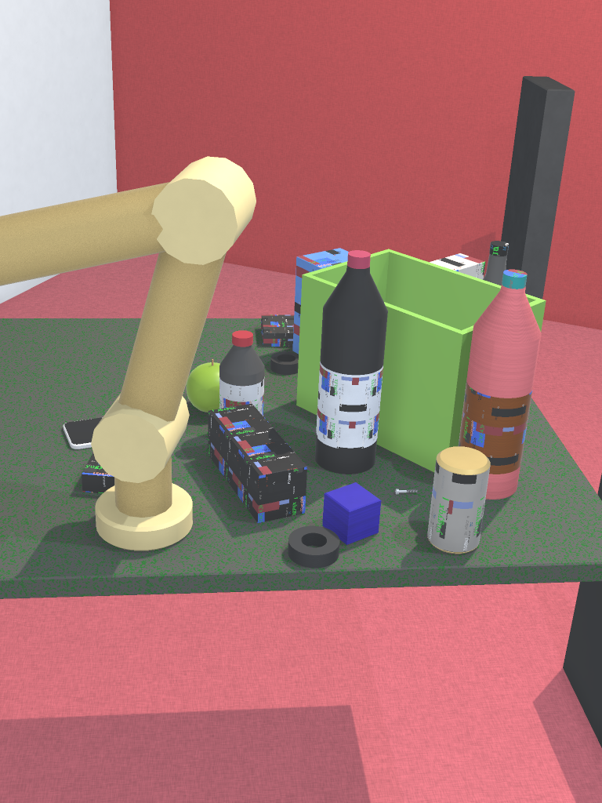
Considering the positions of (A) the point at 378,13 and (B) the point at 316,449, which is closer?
(B) the point at 316,449

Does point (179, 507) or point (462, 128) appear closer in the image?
point (179, 507)

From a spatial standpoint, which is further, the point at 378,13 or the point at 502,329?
the point at 378,13

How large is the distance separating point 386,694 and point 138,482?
4.353 feet

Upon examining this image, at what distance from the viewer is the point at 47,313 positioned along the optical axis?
170.67 inches

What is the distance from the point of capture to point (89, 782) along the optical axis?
208.3cm

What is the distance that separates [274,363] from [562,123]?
2075 millimetres

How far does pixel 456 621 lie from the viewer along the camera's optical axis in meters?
2.596

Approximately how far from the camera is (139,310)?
4410 mm

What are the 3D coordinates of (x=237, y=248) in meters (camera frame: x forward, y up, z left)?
(4.960, 0.742, 0.307)

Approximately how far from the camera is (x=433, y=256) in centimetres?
458.8

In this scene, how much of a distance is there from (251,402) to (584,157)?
10.237 feet

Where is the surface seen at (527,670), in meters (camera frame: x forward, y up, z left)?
(2.443, -0.643, -0.544)

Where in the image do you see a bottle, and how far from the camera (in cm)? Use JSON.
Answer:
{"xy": [351, 371], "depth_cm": 137.2}

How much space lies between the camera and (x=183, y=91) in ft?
15.543

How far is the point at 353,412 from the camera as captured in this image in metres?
1.400

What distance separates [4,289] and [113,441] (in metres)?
3.428

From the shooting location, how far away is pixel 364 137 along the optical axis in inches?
176.81
